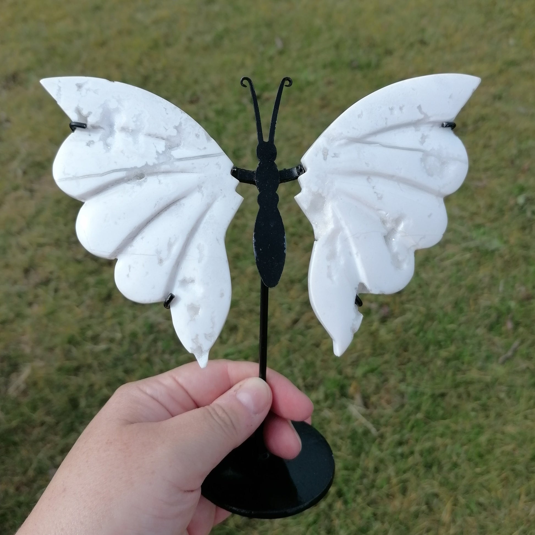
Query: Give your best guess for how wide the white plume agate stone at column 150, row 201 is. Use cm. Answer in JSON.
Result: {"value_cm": 6.9}
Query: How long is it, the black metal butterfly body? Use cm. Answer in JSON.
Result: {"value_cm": 8.8}
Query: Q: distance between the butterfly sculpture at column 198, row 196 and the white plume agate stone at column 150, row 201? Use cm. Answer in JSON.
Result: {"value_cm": 2.0}
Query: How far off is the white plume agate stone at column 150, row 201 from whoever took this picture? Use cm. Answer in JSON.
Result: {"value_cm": 29.7}
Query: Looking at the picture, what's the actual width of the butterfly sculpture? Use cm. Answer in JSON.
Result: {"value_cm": 16.4}
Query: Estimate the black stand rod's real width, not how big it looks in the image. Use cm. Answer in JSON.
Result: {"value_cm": 0.3}
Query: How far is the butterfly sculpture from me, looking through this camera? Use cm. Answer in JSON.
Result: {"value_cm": 30.2}
